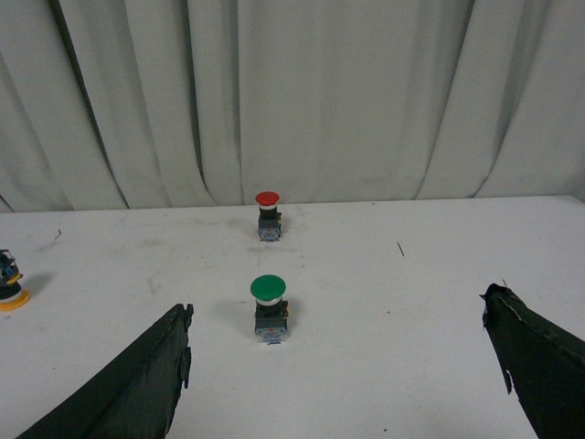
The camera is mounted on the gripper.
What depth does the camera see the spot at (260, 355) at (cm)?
40.8
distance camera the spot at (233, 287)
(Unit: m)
0.509
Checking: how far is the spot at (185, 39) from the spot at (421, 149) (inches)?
16.7
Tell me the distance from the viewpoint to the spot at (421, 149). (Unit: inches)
25.2
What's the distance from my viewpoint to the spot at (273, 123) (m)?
0.602
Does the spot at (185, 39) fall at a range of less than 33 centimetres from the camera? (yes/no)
no
